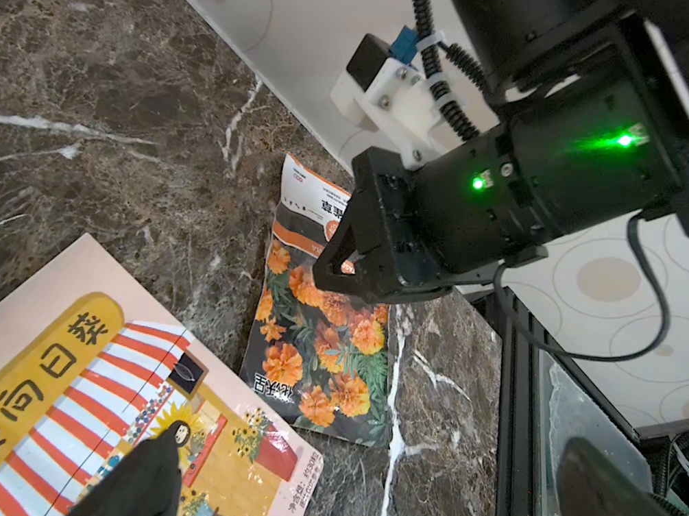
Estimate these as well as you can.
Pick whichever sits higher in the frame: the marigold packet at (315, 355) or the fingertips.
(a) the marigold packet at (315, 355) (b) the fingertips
a
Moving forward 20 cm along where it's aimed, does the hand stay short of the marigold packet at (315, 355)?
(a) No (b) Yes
a
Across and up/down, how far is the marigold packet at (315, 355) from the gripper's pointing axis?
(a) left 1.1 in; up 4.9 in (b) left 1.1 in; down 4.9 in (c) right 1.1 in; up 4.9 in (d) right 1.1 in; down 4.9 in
b
